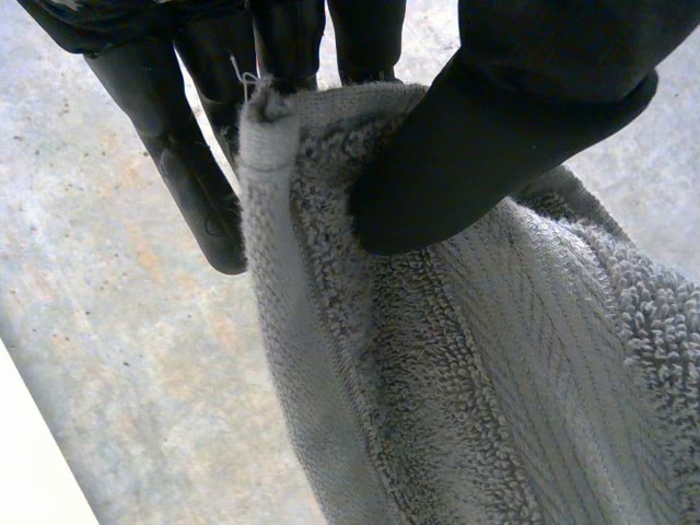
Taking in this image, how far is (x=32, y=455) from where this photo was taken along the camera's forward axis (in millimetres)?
573

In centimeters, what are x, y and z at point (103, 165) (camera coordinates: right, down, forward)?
(-38.5, -15.6, 66.2)

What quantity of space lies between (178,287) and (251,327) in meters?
0.125

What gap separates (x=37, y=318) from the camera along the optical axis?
60.9 centimetres

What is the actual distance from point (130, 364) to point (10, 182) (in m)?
0.330

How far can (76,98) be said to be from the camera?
673mm

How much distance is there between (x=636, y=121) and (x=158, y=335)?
0.950 m

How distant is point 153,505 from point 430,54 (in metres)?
0.863

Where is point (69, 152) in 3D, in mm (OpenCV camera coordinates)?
(-435, -176, 657)

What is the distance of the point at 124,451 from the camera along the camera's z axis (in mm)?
598

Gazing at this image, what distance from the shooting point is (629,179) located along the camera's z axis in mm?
812

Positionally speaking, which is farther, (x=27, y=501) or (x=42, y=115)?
(x=42, y=115)

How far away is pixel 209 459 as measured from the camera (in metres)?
0.613

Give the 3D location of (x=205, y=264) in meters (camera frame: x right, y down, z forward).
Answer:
(-0.224, -0.003, 0.659)

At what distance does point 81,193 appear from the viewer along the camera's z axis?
25.56 inches

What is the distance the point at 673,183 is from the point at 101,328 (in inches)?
41.03

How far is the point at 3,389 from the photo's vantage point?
582 millimetres

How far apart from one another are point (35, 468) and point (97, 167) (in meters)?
0.434

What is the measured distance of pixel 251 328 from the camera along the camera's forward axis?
654mm
